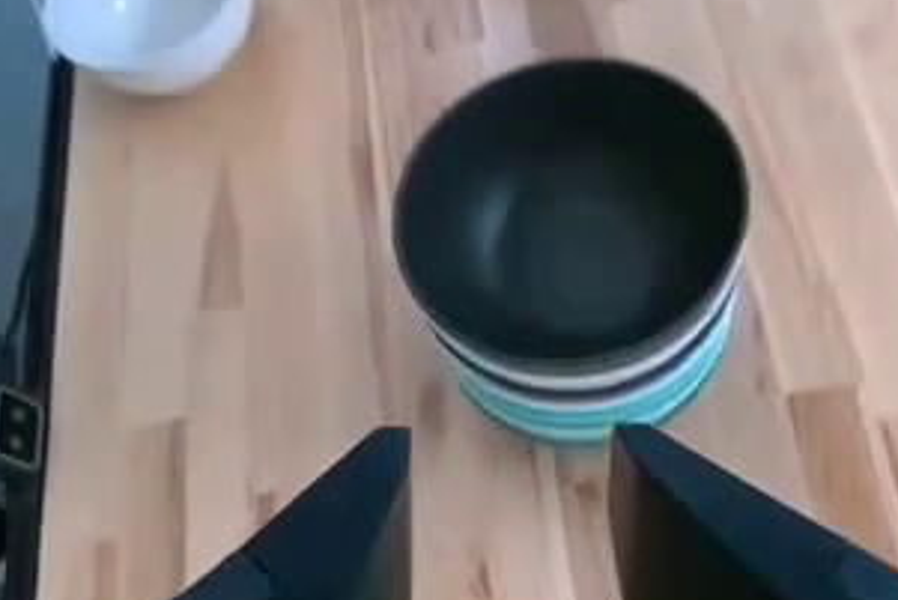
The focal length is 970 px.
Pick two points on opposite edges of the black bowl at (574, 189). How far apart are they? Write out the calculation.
True span ≈ 15.1 cm
Opposite edges: (395, 217), (747, 217)
Apparent span = 747 − 395 = 352 px
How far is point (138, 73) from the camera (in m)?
0.66
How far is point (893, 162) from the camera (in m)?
0.59
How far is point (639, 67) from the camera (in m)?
0.43
